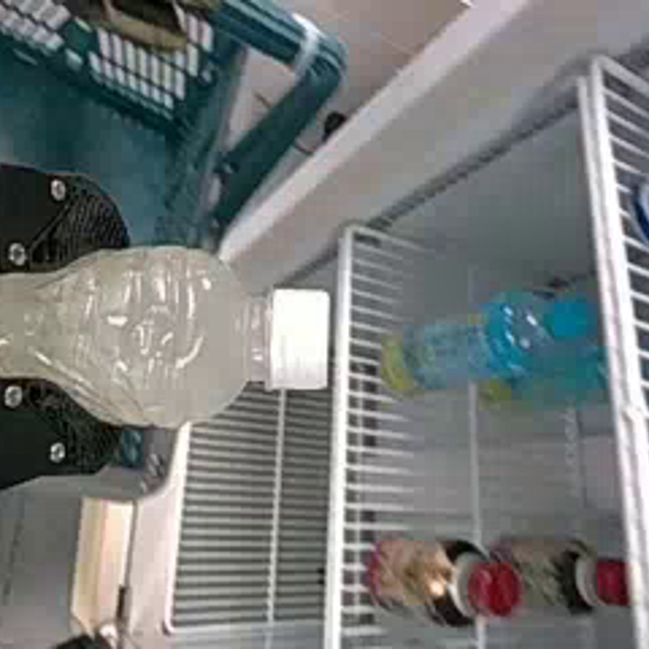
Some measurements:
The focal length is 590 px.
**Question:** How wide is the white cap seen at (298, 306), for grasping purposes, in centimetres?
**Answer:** 1.6 centimetres.

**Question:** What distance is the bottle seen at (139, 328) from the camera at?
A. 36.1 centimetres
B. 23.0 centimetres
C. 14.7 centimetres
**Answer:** C

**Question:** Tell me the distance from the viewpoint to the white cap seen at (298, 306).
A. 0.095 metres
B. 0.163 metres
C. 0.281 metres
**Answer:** B

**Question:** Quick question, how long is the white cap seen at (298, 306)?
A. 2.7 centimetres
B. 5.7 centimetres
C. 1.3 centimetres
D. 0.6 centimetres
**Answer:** A

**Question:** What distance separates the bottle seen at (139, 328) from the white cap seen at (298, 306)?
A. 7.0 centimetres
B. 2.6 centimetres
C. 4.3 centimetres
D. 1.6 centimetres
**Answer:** C

